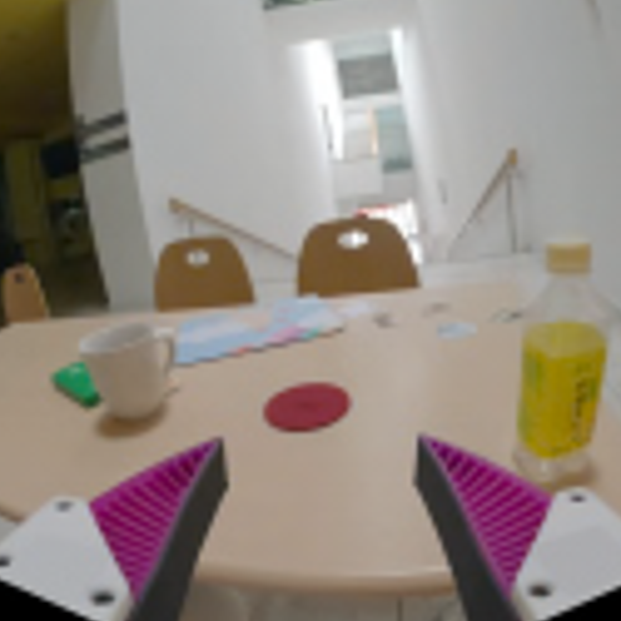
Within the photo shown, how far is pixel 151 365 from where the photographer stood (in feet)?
1.513

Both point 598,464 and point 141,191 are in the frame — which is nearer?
point 598,464

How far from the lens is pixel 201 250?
1.456m

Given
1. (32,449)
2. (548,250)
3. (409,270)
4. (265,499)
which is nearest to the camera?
(548,250)

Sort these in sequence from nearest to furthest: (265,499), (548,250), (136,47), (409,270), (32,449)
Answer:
1. (548,250)
2. (265,499)
3. (32,449)
4. (409,270)
5. (136,47)

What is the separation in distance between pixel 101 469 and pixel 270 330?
36.4cm

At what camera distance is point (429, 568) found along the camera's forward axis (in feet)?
0.730

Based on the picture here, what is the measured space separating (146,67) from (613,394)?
513.3 cm

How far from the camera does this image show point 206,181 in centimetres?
521.5

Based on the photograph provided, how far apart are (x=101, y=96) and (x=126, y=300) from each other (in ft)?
7.874

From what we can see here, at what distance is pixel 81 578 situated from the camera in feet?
0.209

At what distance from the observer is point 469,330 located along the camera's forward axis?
0.562m

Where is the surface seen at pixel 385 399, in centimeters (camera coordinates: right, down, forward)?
(7.5, 9.2, 43.4)

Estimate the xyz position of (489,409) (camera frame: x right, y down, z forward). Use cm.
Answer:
(16.6, 9.5, 37.6)

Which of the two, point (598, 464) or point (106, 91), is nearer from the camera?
point (598, 464)

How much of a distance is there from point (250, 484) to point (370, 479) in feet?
0.316

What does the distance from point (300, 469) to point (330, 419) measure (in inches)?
3.06

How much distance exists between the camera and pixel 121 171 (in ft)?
14.077

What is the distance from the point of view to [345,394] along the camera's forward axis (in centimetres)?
45.5

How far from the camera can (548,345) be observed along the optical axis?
9.82 inches

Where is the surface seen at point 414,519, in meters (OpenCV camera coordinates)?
(0.070, 0.144, 0.269)

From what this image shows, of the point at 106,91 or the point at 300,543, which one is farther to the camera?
the point at 106,91

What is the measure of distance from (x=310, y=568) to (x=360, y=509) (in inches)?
2.50
